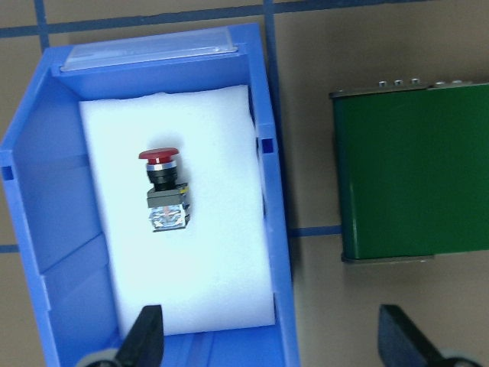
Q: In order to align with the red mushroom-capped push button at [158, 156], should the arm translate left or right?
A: Left.
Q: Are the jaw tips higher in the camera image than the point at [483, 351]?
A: Yes.
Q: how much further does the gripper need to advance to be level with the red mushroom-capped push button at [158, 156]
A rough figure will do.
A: About 0.17m.
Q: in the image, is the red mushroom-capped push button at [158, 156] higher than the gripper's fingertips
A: Yes.
